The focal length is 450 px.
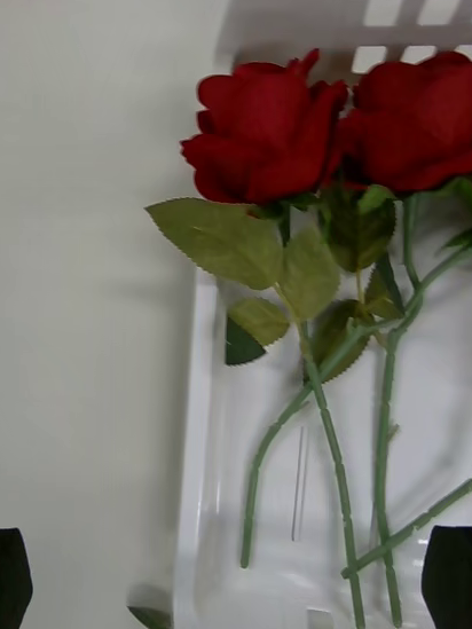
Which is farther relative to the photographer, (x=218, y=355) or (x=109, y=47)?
(x=109, y=47)

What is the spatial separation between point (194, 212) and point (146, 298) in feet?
0.35

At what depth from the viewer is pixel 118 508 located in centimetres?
30.4

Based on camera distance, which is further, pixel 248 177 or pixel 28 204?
pixel 28 204

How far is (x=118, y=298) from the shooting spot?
301 millimetres

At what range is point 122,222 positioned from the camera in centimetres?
30.0

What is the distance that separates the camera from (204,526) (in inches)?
10.56

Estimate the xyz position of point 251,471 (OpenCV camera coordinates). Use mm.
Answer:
(10, 98, 282)

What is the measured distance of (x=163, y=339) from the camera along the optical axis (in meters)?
0.30

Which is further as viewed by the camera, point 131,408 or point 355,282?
point 131,408

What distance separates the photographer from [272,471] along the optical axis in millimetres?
283

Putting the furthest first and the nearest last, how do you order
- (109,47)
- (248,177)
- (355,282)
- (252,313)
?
1. (109,47)
2. (355,282)
3. (252,313)
4. (248,177)

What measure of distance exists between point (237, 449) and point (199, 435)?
0.04 m

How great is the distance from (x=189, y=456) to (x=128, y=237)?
0.15 m

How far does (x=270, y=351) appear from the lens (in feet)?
0.93

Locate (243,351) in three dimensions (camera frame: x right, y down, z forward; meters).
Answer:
(0.004, 0.021, 0.255)

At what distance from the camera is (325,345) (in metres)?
0.27

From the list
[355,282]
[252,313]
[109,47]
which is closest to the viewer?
[252,313]

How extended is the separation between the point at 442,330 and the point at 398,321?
29 mm

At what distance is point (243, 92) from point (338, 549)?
0.27 metres

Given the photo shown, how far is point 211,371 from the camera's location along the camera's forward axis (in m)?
0.26

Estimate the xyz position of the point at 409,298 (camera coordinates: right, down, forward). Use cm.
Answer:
(10.2, -0.9, 27.0)

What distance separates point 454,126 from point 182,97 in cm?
17.0
